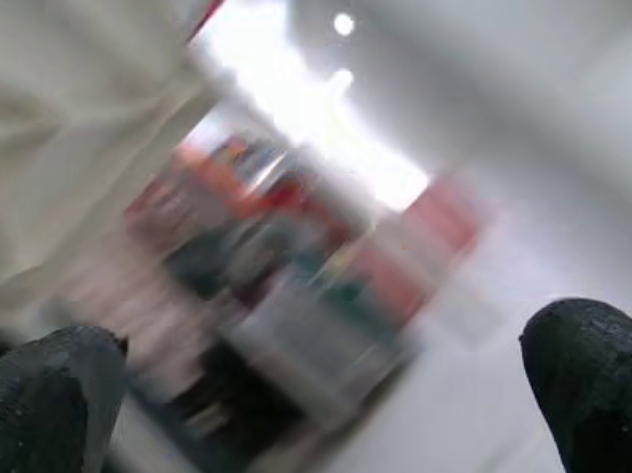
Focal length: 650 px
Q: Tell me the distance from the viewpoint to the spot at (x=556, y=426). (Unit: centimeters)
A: 9.1 centimeters
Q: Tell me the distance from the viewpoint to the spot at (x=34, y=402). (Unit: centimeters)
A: 7.0 centimeters
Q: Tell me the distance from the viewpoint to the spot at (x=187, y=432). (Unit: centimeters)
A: 85.2 centimeters
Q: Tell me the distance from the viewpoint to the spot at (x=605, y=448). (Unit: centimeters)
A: 7.9 centimeters
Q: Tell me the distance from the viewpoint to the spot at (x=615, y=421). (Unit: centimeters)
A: 7.7 centimeters
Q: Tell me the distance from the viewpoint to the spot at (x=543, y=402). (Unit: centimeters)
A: 9.5 centimeters
